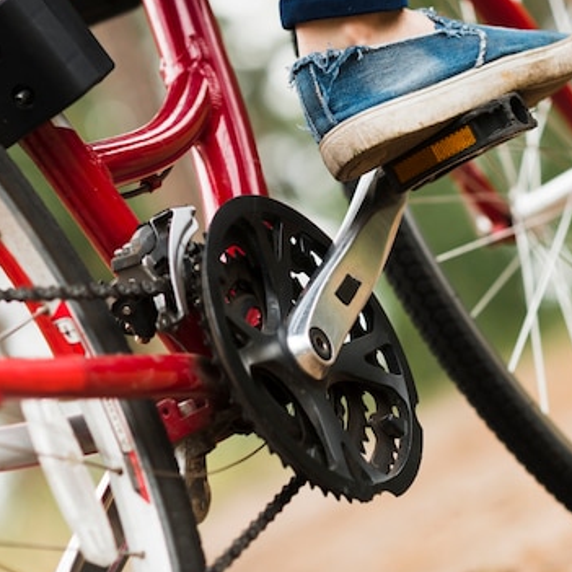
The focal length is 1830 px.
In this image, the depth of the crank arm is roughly 1175 mm.
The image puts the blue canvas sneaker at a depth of 1157 mm.
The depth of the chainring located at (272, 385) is 1128 mm.
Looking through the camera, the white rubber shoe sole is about 1157 mm away.
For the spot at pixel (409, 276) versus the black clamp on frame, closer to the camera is the black clamp on frame.
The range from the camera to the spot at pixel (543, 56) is 1207 mm.
